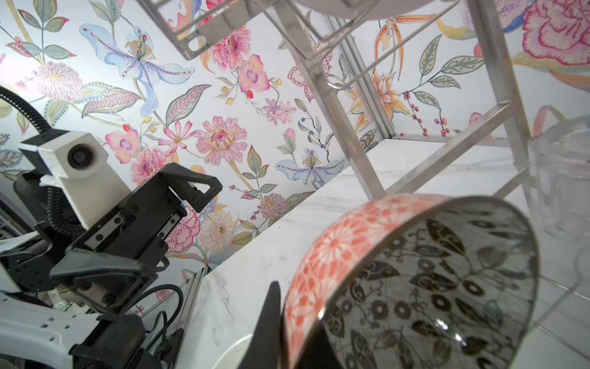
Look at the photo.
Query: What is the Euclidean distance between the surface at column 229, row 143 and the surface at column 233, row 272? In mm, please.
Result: approx. 346 millimeters
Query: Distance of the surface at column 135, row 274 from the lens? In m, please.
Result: approx. 0.154 meters
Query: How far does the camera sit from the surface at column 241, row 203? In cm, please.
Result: approx. 67.7 centimeters
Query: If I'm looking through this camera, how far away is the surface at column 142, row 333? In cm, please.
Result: approx. 36.7 centimeters
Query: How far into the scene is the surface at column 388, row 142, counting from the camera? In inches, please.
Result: approx. 24.8 inches
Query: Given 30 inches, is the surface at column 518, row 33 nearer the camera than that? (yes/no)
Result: yes
